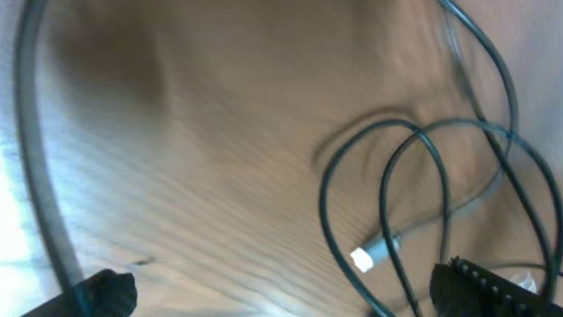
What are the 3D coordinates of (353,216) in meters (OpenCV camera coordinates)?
(0.055, 0.044, 0.243)

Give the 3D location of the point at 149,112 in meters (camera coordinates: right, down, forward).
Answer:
(-0.057, -0.020, 0.139)

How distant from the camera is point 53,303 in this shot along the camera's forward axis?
0.227 feet

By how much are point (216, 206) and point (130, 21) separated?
98 millimetres

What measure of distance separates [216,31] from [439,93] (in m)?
0.17

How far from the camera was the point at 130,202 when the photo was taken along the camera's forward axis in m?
0.15

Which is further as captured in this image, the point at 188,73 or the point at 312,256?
the point at 312,256

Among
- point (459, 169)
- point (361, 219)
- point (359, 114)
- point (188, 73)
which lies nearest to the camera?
point (188, 73)

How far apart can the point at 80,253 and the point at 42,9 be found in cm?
10.4

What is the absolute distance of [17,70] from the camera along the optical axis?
0.364ft

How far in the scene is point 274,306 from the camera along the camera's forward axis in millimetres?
241

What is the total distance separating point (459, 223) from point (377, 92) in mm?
222

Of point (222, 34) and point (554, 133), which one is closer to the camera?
point (222, 34)

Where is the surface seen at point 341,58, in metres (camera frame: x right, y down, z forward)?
(0.032, -0.055, 0.177)

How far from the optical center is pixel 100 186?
14.1 centimetres

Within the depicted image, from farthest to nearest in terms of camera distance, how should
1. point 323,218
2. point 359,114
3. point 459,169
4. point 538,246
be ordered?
point 538,246, point 459,169, point 323,218, point 359,114

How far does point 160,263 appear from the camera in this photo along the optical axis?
6.85 inches

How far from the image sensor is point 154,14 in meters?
0.12

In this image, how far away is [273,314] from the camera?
0.802 ft

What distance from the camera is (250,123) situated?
0.17 metres

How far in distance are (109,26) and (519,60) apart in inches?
11.98

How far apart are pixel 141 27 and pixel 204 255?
0.12m

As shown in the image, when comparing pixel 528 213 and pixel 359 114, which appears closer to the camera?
pixel 359 114
